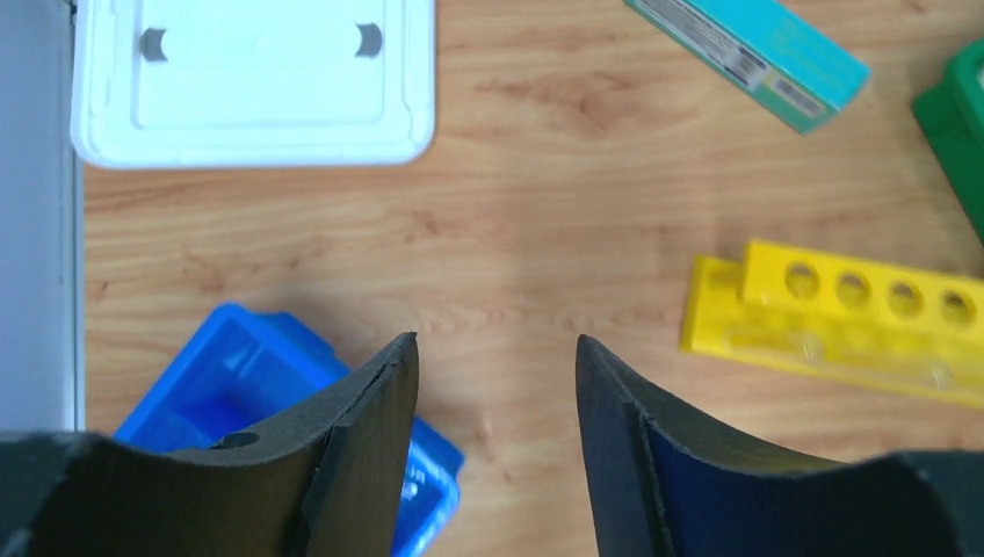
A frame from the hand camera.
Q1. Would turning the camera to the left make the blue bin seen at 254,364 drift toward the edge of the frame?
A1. No.

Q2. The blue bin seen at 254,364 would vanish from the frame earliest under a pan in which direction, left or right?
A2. Right.

